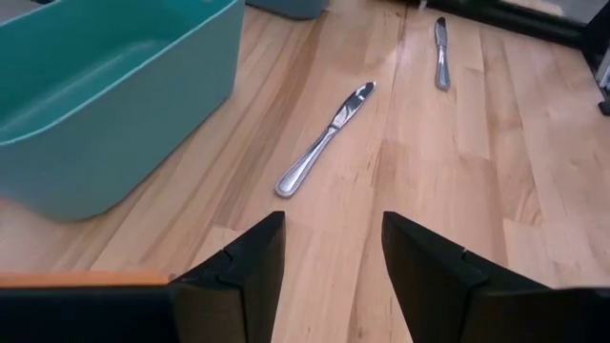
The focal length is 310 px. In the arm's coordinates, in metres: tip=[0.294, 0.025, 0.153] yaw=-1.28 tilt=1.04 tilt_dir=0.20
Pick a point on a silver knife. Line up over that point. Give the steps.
Silver knife: pixel (291, 180)
Where the gripper would land: (292, 330)
Error right in the picture ≈ -0.007 m
Error up in the picture ≈ 0.131 m
Picture right, in the arm's axes = (cos(yaw), sin(yaw)) = (cos(-1.28), sin(-1.28)) = (0.287, -0.958)
Picture up, in the arm's axes = (-sin(yaw), cos(yaw)) = (0.958, 0.287)
Move = error right × picture right + error up × picture up = -0.007 × (0.287, -0.958) + 0.131 × (0.958, 0.287) = (0.123, 0.044) m
New position = tip + move = (0.294, 0.025) + (0.123, 0.044) = (0.417, 0.069) m
Distance to move = √(0.123² + 0.044²) = 0.131 m
Already lined up (within 0.02 m)? 0.131 ≥ 0.02, so no
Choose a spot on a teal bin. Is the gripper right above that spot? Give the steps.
Teal bin: pixel (117, 66)
Where the gripper would land: (292, 330)
Error right in the picture ≈ -0.217 m
Error up in the picture ≈ 0.270 m
Picture right, in the arm's axes = (cos(yaw), sin(yaw)) = (cos(-1.28), sin(-1.28)) = (0.287, -0.958)
Picture up, in the arm's axes = (-sin(yaw), cos(yaw)) = (0.958, 0.287)
Move = error right × picture right + error up × picture up = -0.217 × (0.287, -0.958) + 0.270 × (0.958, 0.287) = (0.196, 0.285) m
New position = tip + move = (0.294, 0.025) + (0.196, 0.285) = (0.490, 0.310) m
Distance to move = √(0.196² + 0.285²) = 0.346 m
Lined up (within 0.02 m)? 0.346 ≥ 0.02, so no
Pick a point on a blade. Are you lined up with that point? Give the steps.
Blade: pixel (355, 101)
Where the gripper would land: (292, 330)
Error right in the picture ≈ 0.068 m
Error up in the picture ≈ 0.257 m
Picture right, in the arm's axes = (cos(yaw), sin(yaw)) = (cos(-1.28), sin(-1.28)) = (0.287, -0.958)
Picture up, in the arm's axes = (-sin(yaw), cos(yaw)) = (0.958, 0.287)
Move = error right × picture right + error up × picture up = 0.068 × (0.287, -0.958) + 0.257 × (0.958, 0.287) = (0.266, 0.009) m
New position = tip + move = (0.294, 0.025) + (0.266, 0.009) = (0.560, 0.034) m
Distance to move = √(0.266² + 0.009²) = 0.266 m
Lined up (within 0.02 m)? 0.266 ≥ 0.02, so no
